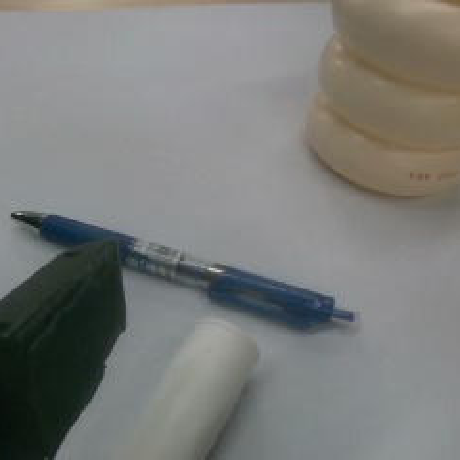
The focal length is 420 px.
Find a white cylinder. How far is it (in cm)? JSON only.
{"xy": [175, 432], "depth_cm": 11.3}
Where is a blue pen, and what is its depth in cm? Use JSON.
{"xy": [299, 307], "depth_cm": 16.4}
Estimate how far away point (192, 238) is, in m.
0.192
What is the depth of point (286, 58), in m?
0.355
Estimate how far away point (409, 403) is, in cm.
15.0
